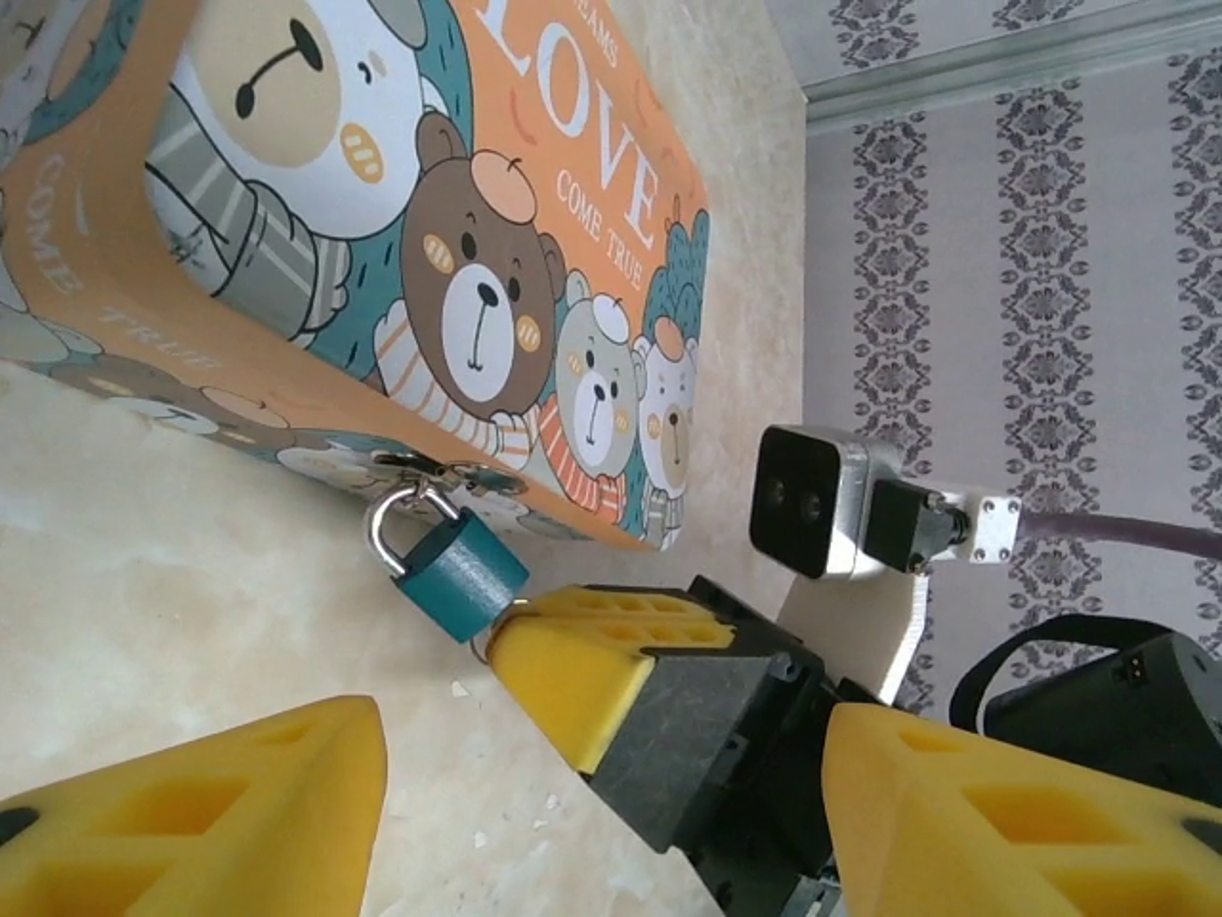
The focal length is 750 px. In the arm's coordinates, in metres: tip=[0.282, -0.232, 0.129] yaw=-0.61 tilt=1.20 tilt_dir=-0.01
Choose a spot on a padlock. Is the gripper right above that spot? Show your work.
Padlock: pixel (461, 574)
Where the gripper would land: (65, 665)
Error right in the picture: about 0.056 m
Error up in the picture: about 0.016 m
Picture right, in the arm's axes = (cos(yaw), sin(yaw)) = (cos(-0.61), sin(-0.61)) = (0.820, -0.573)
Picture up, in the arm's axes = (-sin(yaw), cos(yaw)) = (0.573, 0.820)
Move = error right * picture right + error up * picture up = 0.056 * (0.820, -0.573) + 0.016 * (0.573, 0.820) = (0.055, -0.019) m
Goal = tip + move = (0.282, -0.232) + (0.055, -0.019) = (0.337, -0.251) m
Length of the move = sqrt(0.055^2 + (-0.019)^2) = 0.058 m
Lined up (within 0.02 m)? 0.058 >= 0.02, so no
